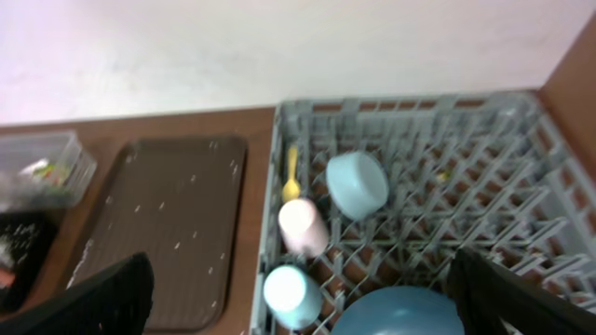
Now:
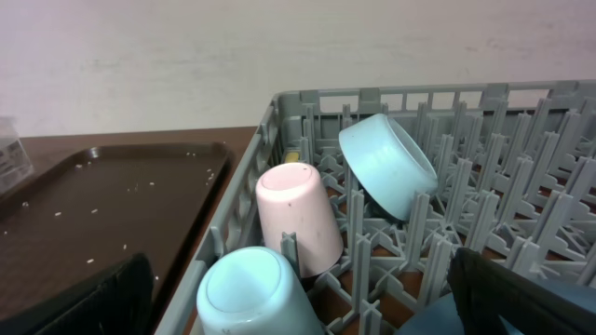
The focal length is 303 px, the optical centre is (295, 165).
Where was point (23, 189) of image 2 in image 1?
[101, 187]
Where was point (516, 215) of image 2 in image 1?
[435, 208]
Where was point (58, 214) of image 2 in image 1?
[137, 210]
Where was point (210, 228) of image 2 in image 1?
[261, 253]
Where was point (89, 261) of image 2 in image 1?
[177, 245]
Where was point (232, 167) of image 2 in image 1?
[248, 159]
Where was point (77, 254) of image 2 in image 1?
[167, 241]
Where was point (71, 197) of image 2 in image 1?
[138, 192]
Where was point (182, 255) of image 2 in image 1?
[232, 239]
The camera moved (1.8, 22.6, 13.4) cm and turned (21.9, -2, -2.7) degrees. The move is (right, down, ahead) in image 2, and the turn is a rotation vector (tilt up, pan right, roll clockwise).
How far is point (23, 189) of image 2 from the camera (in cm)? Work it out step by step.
In image 1: (101, 187)
Lens distortion: small
Without the rotation = (101, 187) rotated by (-21.9, 2, 2.7) degrees = (93, 301)
Shift in y = 301 − 189 = 112 px
Pixels from centre = 301 − 165 = 136 px
Depth = (focal length × move down − pixels from centre × move ahead) ÷ shift = (303 × 22.6 − 136 × 13.4) ÷ 112 = (6847.8 − 1822.4) ÷ 112 = 5025.4 ÷ 112 = 44.9 cm
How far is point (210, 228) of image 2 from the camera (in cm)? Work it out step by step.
In image 1: (261, 253)
Lens distortion: small
Without the rotation = (261, 253) rotated by (-21.9, 2, 2.7) degrees = (257, 400)
Shift in y = 400 − 228 = 172 px
Pixels from centre = 400 − 165 = 235 px
Depth = (focal length × move down − pixels from centre × move ahead) ÷ shift = (303 × 22.6 − 235 × 13.4) ÷ 172 = (6847.8 − 3149) ÷ 172 = 3698.8 ÷ 172 = 21.5 cm
